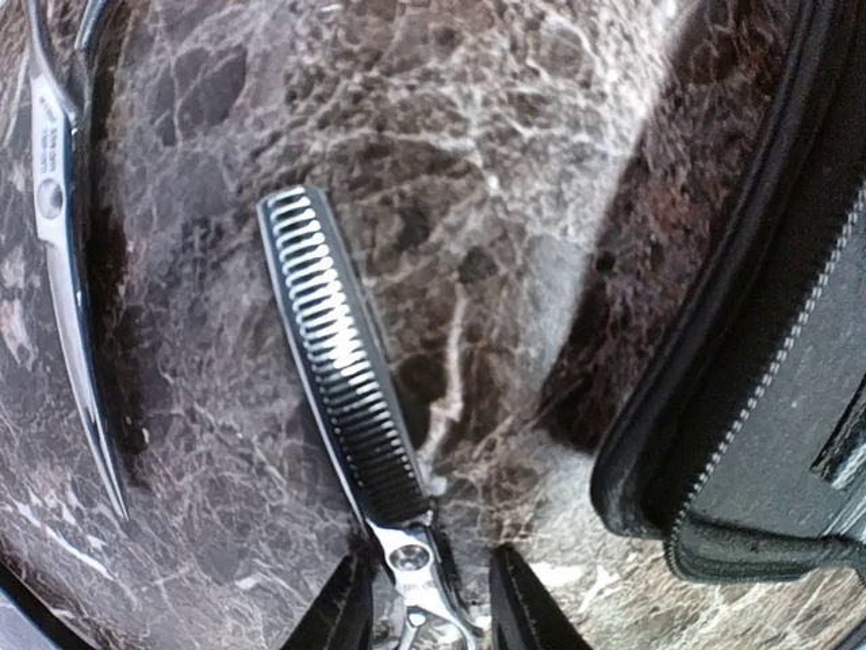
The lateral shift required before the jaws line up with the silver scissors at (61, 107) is 0.064 m left.
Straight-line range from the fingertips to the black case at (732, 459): 0.066 m.
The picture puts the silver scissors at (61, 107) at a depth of 0.056 m.
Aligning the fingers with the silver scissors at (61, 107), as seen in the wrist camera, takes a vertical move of 0.098 m up.
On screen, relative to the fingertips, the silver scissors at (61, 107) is higher.
